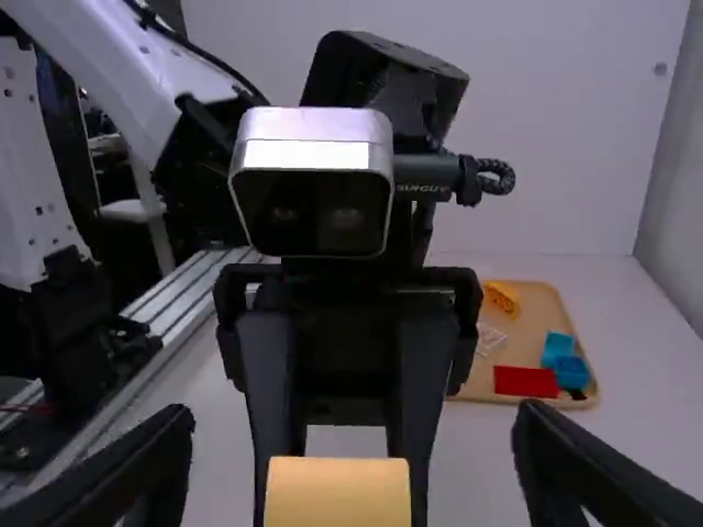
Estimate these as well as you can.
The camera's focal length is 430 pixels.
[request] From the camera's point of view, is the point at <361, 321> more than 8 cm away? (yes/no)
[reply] Yes
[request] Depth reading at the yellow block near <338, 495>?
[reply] 9.2 cm or so.
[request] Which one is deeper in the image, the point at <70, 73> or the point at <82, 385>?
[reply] The point at <82, 385> is more distant.
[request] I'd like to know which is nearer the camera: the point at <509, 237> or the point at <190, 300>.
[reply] It looks like the point at <190, 300> is nearer.
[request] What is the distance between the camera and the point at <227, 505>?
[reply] Somewhere near 38.3 cm.
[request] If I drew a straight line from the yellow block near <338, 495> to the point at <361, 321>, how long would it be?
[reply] About 6.6 cm, straight-line.
